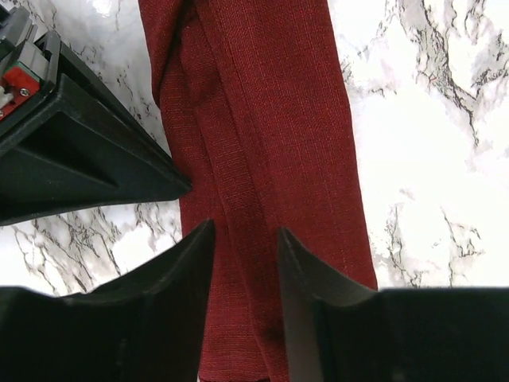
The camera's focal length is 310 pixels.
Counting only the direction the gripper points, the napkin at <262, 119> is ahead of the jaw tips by 4.2 cm.
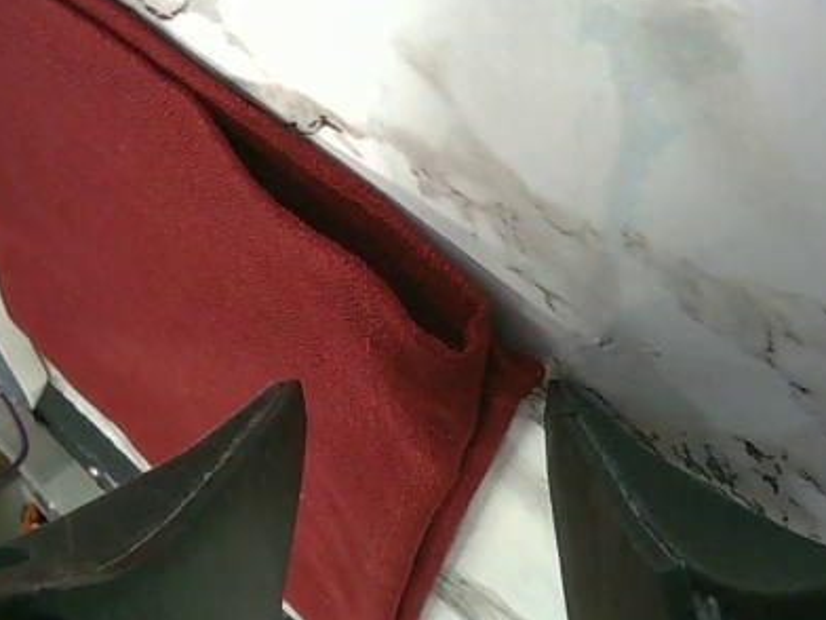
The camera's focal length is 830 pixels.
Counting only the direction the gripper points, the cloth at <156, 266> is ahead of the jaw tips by 8.0 cm.
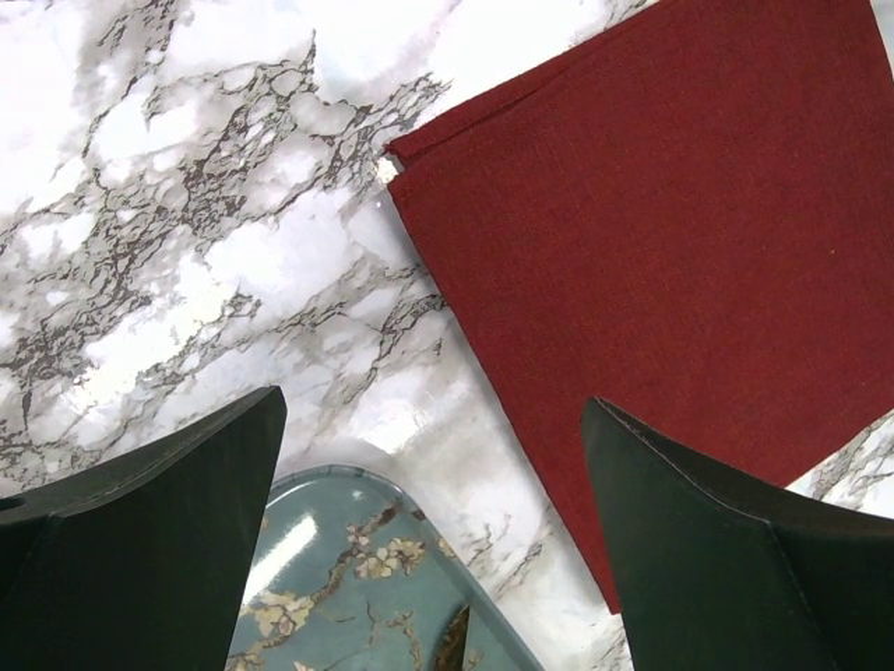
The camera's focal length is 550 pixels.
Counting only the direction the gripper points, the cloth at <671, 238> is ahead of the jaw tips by 12.7 cm.
